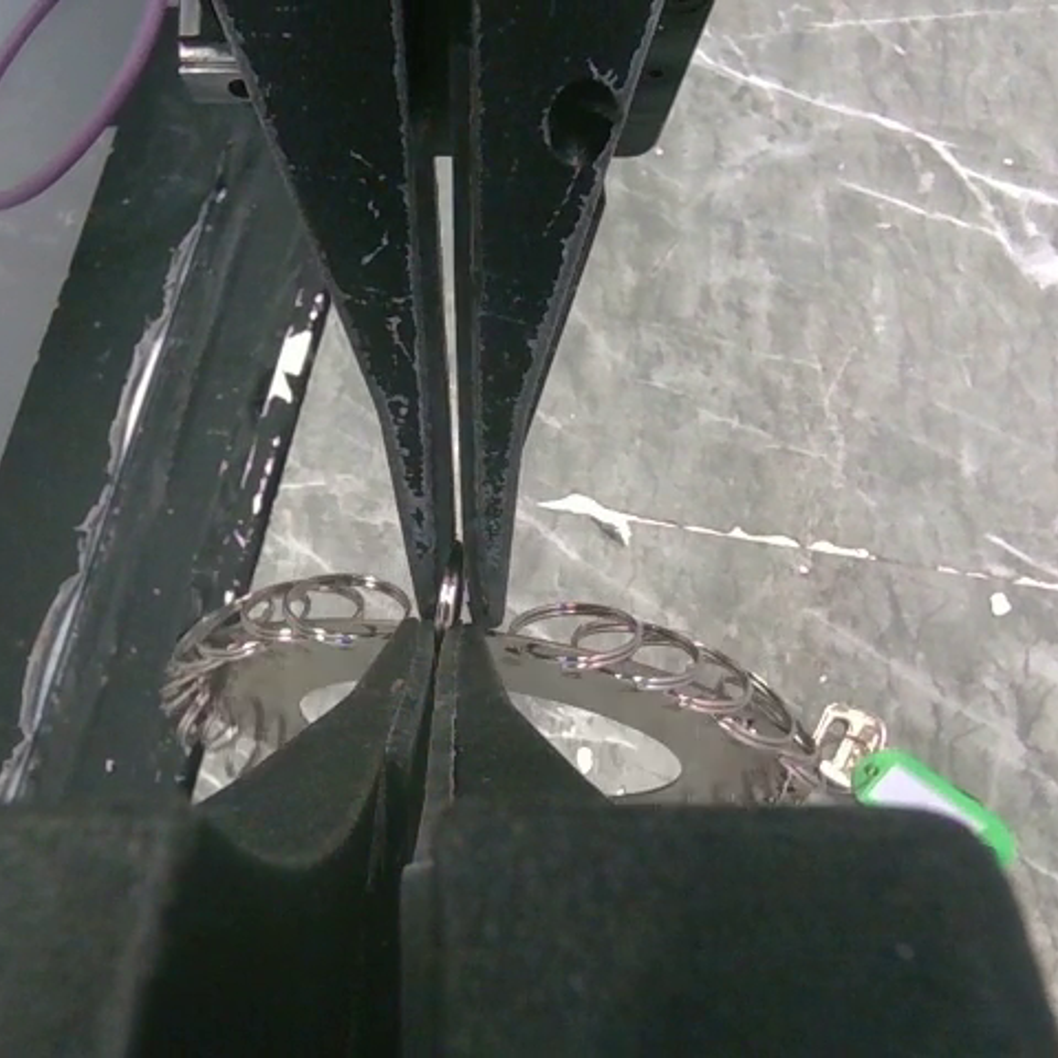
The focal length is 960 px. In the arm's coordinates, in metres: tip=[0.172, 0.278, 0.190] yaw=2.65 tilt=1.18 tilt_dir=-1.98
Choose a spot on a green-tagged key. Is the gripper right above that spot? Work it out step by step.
Green-tagged key: pixel (895, 783)
Spot straight below the gripper: (563, 737)
Error right in the image ≈ 0.102 m
Error up in the image ≈ -0.015 m
Image right, in the arm's axes = (cos(yaw), sin(yaw)) = (cos(2.65), sin(2.65)) = (-0.882, 0.472)
Image up, in the arm's axes = (-sin(yaw), cos(yaw)) = (-0.472, -0.882)
Move = error right * image right + error up * image up = 0.102 * (-0.882, 0.472) + (-0.015) * (-0.472, -0.882) = (-0.083, 0.061) m
Goal = tip + move = (0.172, 0.278) + (-0.083, 0.061) = (0.089, 0.339) m
Length of the move = sqrt((-0.083)^2 + 0.061^2) = 0.103 m
Lined up (within 0.02 m)? 0.103 >= 0.02, so no
